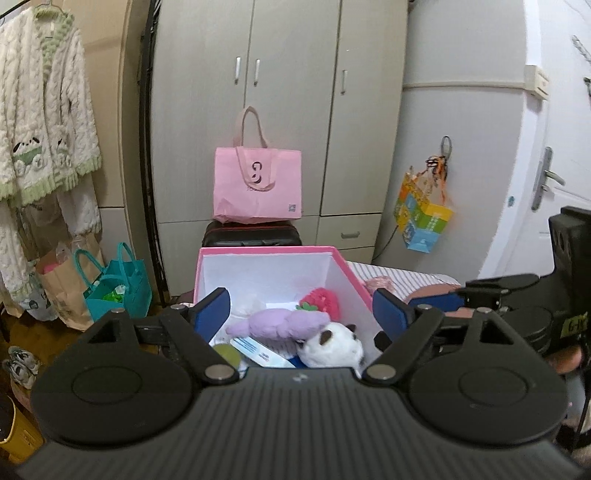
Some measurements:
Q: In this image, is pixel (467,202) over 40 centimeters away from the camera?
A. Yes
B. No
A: A.
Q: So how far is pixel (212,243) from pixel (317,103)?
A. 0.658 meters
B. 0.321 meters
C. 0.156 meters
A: A.
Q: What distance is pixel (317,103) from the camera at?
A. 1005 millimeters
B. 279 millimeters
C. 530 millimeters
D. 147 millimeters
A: A.
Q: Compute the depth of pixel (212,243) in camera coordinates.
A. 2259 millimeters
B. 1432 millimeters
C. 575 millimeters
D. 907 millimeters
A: D.
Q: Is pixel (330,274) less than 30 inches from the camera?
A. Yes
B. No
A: A.
